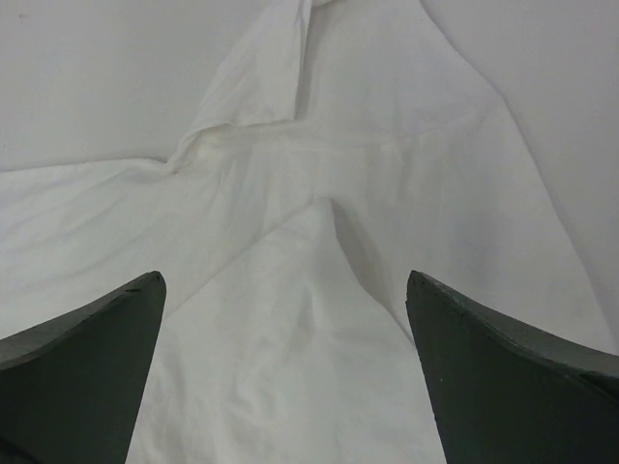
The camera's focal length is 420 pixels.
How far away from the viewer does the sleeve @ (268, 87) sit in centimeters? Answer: 26.5
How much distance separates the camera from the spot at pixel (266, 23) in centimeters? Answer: 27.3
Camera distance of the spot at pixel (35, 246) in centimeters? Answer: 30.4
